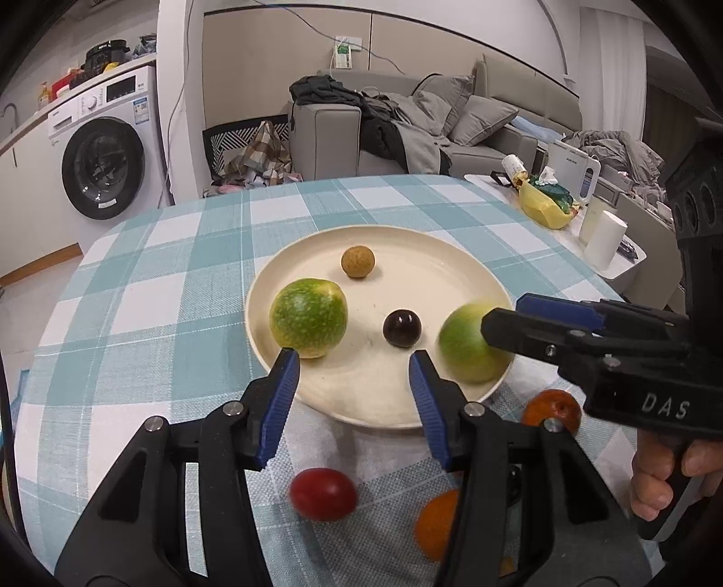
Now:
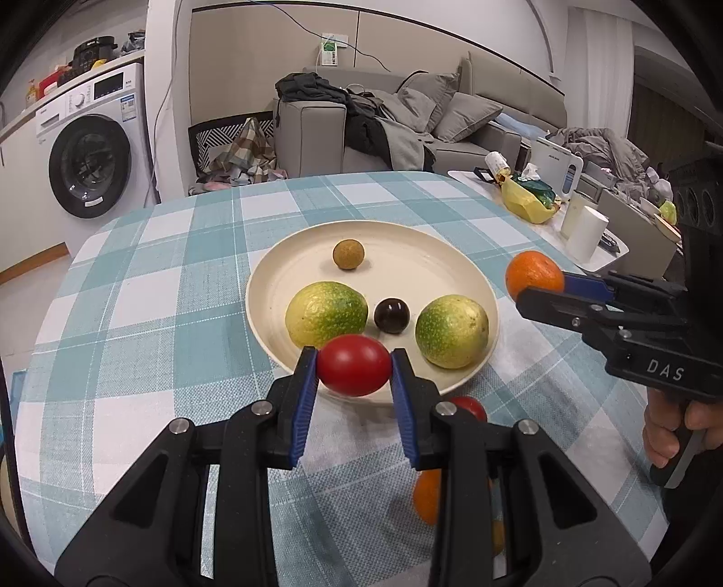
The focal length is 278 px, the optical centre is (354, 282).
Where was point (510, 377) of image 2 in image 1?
[526, 398]
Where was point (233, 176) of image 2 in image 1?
[248, 180]
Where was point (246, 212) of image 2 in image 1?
[255, 217]
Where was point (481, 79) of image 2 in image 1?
[495, 81]
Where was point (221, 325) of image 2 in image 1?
[221, 335]
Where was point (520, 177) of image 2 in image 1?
[537, 181]
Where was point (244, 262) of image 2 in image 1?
[249, 268]
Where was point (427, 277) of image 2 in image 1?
[441, 286]
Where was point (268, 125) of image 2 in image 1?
[283, 128]
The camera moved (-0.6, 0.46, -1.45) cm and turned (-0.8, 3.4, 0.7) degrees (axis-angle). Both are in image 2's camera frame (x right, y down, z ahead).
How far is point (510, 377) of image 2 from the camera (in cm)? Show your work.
In image 1: (526, 398)
Lens distortion: too large to triangulate
Depth by eye ≈ 18.0 cm
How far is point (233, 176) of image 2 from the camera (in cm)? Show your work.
In image 1: (248, 180)
Lens distortion: too large to triangulate
Depth by eye ≈ 141.2 cm
